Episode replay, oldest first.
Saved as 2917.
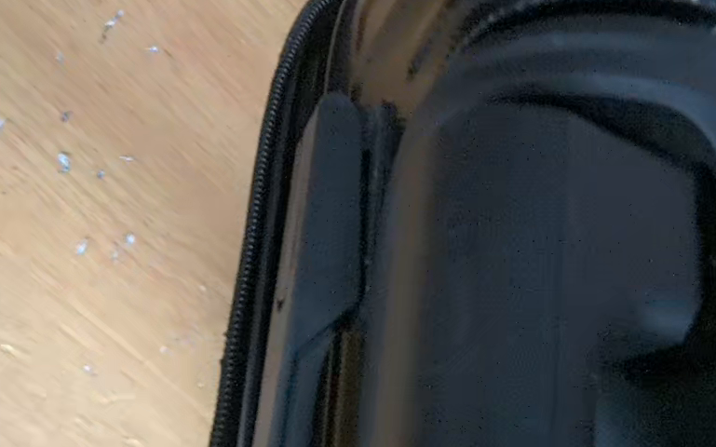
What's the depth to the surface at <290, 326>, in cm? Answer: 11.3
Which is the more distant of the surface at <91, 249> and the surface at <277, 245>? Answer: surface at <91, 249>
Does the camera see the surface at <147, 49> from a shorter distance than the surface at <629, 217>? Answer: Nope.
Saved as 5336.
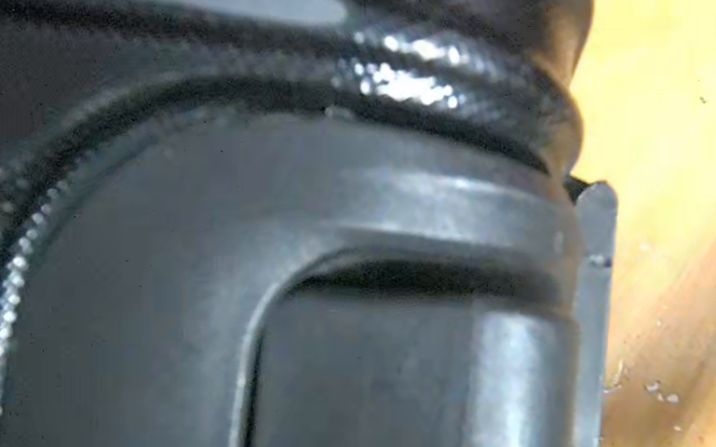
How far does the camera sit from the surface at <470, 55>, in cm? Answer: 6.4
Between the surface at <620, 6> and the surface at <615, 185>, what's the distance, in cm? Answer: 8.0
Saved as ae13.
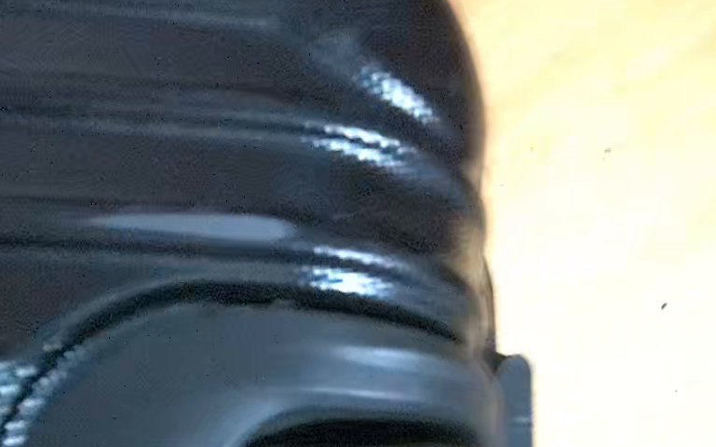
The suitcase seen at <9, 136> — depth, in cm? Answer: 10.3
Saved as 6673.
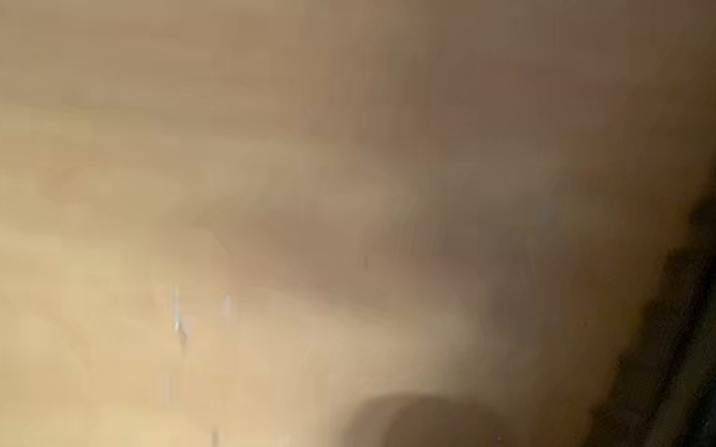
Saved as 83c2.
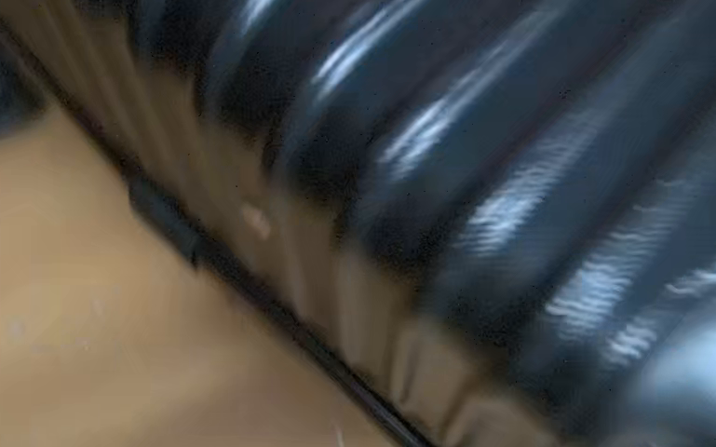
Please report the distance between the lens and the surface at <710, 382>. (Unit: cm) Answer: 9.5
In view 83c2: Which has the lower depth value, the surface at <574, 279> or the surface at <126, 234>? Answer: surface at <574, 279>
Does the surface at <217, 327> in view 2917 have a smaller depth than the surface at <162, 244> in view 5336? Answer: Nope.
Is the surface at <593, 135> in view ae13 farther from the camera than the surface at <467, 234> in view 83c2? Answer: Yep.
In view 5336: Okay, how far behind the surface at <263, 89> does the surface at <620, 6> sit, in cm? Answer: 23.2
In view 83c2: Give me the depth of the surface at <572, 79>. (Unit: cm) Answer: 11.8
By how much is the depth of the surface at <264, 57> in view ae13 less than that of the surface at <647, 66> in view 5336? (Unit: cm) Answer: 18.3
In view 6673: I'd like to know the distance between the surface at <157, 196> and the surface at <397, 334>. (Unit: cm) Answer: 10.3
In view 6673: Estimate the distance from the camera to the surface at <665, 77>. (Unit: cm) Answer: 25.3
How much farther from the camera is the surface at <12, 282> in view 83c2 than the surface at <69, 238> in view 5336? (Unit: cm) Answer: 26.6
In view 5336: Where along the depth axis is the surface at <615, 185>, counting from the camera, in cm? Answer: 28.2
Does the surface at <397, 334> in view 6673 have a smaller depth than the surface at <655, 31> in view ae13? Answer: Yep.
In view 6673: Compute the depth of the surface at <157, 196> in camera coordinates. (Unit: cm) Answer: 24.8
